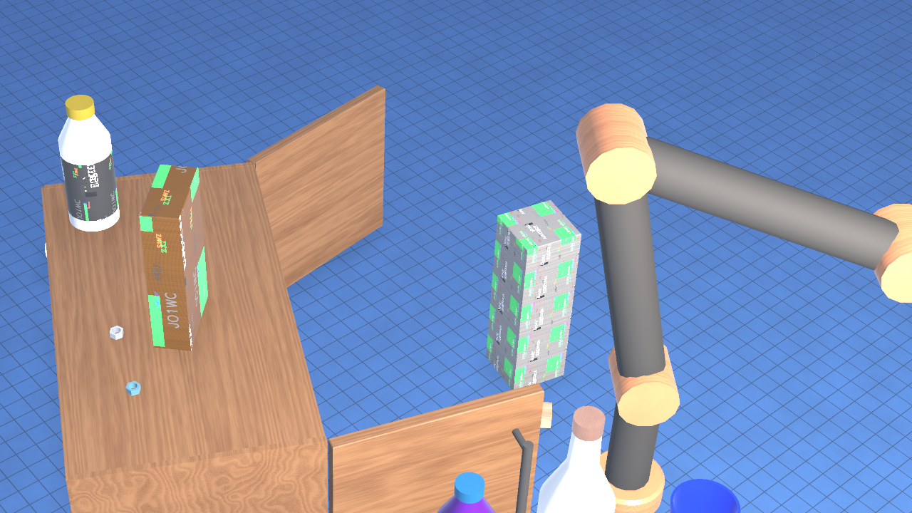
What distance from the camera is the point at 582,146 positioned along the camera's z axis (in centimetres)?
143.9

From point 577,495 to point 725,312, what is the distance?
0.615 metres

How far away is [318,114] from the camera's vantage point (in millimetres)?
2318

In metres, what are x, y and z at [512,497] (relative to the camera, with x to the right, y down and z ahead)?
(0.061, 0.261, 1.649)

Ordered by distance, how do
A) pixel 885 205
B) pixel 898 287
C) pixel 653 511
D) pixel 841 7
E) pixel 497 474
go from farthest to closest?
pixel 841 7 > pixel 885 205 > pixel 653 511 > pixel 497 474 > pixel 898 287

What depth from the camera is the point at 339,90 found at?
7.781 ft

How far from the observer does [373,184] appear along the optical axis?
6.730 ft

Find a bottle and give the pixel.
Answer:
(87, 167)

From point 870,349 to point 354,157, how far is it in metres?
0.713

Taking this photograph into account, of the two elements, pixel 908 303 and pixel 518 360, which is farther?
pixel 908 303

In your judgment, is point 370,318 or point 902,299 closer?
point 902,299

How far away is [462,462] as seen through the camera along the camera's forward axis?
62.10 inches

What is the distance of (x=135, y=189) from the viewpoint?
1.783 m

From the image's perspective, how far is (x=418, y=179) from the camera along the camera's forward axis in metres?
2.203

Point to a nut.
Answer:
[115,330]

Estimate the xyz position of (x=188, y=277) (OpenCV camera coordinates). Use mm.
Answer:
(-269, 21, 1532)

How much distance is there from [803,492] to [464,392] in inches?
16.57

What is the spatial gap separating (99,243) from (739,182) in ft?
2.362

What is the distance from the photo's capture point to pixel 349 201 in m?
2.025
